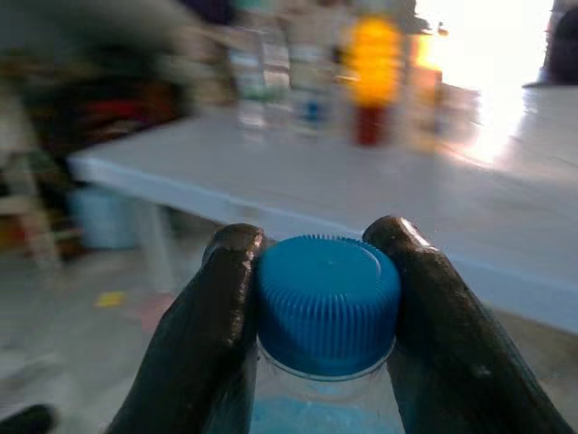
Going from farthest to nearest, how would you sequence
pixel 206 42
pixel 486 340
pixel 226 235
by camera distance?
1. pixel 206 42
2. pixel 226 235
3. pixel 486 340

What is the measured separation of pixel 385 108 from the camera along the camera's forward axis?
478mm

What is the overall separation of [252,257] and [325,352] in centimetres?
2.3

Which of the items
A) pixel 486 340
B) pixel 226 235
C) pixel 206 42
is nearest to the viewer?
pixel 486 340

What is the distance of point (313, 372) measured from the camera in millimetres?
69

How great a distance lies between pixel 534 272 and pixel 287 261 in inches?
9.04

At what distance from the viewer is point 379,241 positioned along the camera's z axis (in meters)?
0.086

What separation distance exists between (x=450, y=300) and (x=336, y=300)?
0.065 ft

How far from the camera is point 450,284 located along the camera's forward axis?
6.7 cm

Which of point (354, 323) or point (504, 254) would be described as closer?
point (354, 323)

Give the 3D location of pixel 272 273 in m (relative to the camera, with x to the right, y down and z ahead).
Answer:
(-0.003, 0.011, 0.072)

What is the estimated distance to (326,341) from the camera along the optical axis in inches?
2.59

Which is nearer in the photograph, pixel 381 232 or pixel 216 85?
pixel 381 232

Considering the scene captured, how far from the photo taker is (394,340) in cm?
7.3

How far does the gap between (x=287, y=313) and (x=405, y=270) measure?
0.025 meters

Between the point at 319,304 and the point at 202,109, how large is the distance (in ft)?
2.851

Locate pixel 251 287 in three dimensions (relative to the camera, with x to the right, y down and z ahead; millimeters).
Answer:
(-7, 13, 69)

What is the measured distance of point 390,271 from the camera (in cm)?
7.1

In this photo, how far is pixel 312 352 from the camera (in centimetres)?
6.7

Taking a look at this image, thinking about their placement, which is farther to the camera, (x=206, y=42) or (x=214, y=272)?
(x=206, y=42)

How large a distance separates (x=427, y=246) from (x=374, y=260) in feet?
0.044

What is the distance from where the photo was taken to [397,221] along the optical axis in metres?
0.089

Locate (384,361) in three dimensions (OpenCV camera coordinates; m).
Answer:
(0.019, 0.028, 0.073)
